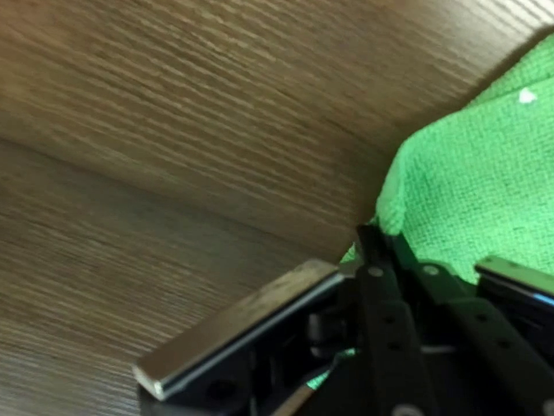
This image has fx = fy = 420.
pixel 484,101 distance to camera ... 14.9 cm
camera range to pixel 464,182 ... 15.7 cm
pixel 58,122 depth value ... 16.8 cm
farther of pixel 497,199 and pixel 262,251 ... pixel 262,251
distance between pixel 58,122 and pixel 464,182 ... 15.6 cm
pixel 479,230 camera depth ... 16.2 cm
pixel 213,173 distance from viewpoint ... 16.9 cm
